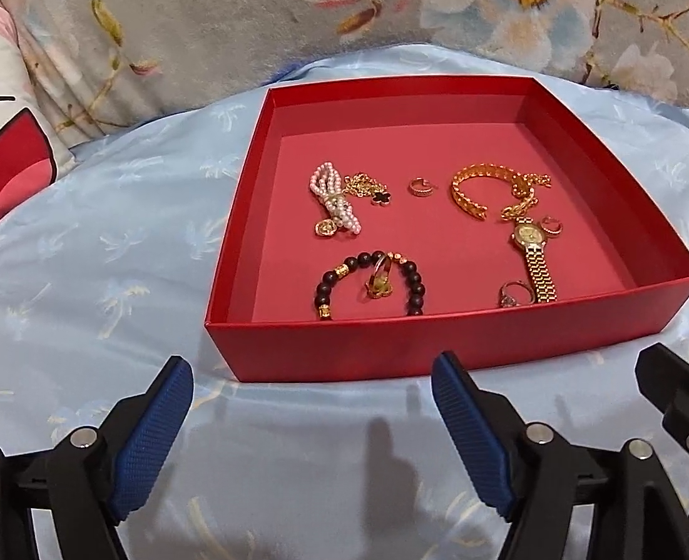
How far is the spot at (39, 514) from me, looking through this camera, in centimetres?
10.9 centimetres
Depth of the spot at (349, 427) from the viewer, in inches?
6.0 inches
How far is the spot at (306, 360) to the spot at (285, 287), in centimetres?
6.6 centimetres
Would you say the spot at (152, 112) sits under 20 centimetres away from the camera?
no
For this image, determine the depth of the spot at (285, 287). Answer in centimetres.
21.1 centimetres
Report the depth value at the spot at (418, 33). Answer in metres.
0.355 metres
